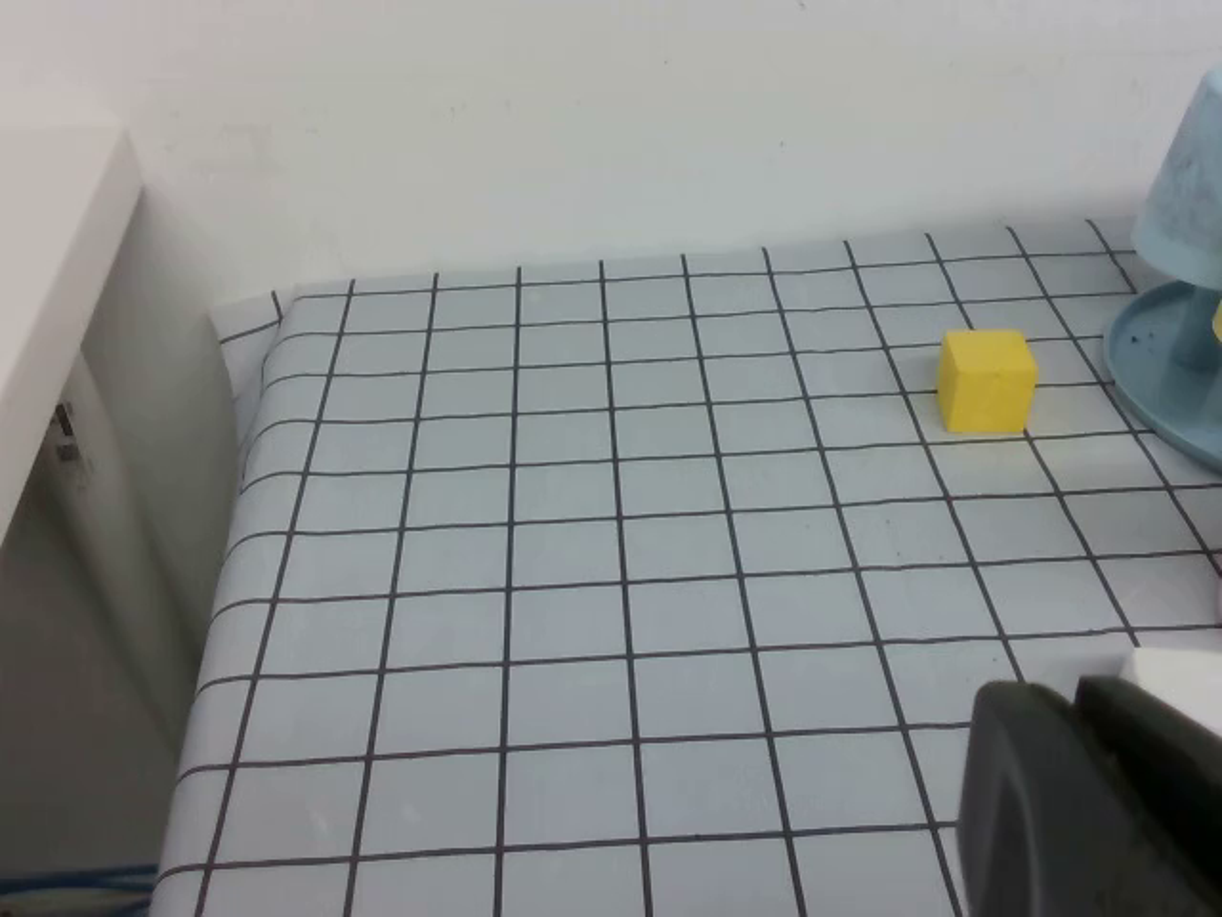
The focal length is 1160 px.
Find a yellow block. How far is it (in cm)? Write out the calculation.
Pixel: (986, 367)
Opposite edges: (988, 331), (988, 432)
Size in the image = 432 - 331 = 101 px
Actual size ~ 5.3 cm
Depth = focal length * actual size / size in the image = 1160 * 5.3 / 101 = 60.9 cm
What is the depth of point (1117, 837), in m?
0.084
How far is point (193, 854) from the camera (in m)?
0.432
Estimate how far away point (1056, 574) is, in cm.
52.7
